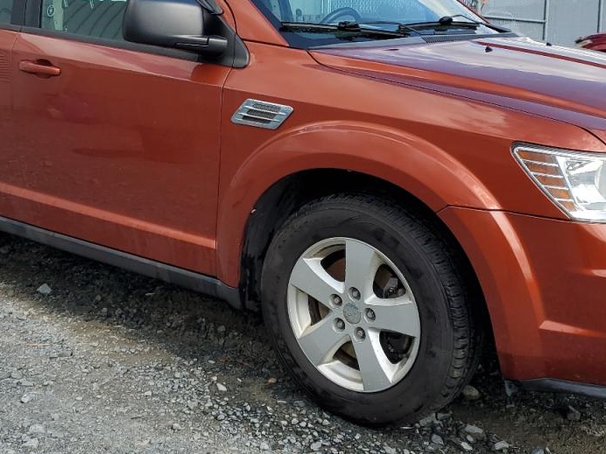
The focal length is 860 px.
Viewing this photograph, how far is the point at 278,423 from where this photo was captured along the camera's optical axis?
9.51 feet

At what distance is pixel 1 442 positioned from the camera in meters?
2.70

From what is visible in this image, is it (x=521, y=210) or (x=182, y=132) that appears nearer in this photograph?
(x=521, y=210)

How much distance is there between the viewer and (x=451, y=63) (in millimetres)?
2825

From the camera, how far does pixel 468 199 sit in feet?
7.97

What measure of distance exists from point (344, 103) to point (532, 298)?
822 millimetres

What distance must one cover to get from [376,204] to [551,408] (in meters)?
1.06

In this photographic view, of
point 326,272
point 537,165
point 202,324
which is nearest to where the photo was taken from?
point 537,165

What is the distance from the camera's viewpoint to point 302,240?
280cm

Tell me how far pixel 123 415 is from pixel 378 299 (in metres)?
0.97

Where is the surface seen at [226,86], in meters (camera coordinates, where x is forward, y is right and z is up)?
(2.94, -0.27, 0.49)

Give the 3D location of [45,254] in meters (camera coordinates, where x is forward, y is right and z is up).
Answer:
(4.65, -1.41, -0.15)

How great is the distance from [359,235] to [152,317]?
1470mm

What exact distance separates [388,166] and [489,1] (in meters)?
14.1

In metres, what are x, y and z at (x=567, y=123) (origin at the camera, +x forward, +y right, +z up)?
(2.37, 0.73, 0.28)

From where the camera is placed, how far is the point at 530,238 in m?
2.39

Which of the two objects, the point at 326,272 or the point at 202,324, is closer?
the point at 326,272

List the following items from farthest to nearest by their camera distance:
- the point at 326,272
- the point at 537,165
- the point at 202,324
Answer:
the point at 202,324 → the point at 326,272 → the point at 537,165

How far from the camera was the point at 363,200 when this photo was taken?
2.68m

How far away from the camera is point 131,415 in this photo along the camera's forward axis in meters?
2.92

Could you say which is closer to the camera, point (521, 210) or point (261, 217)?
point (521, 210)

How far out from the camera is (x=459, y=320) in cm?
255

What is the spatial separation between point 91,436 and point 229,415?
0.47m
